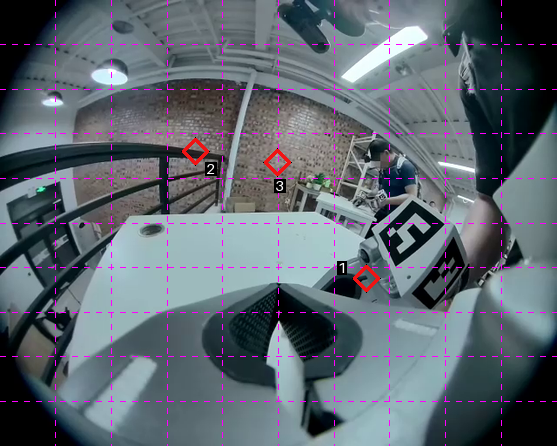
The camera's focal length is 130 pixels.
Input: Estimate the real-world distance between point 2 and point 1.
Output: 4.8 ft
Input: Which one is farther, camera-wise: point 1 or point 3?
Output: Point 3
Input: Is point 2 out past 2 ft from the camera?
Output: Yes
